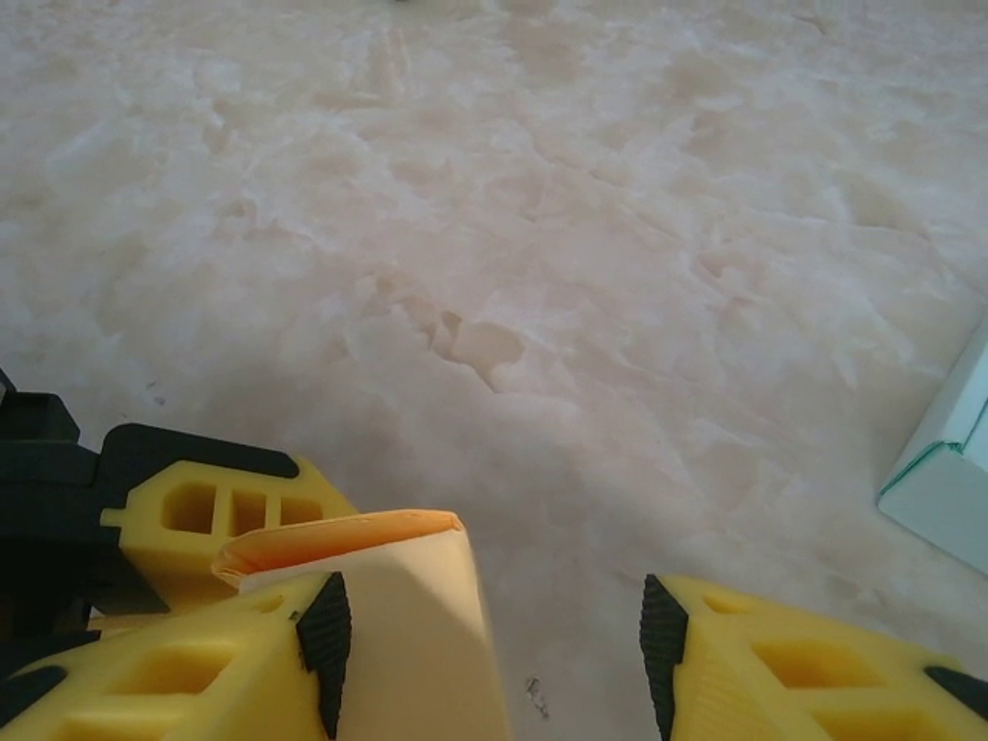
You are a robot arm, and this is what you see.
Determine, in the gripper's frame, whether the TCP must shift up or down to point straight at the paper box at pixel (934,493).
Down.
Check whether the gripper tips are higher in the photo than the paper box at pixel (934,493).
No.
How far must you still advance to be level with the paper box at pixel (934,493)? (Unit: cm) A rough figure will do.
8 centimetres.
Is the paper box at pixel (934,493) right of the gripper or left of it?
Right.
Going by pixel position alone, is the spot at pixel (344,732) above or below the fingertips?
Below.
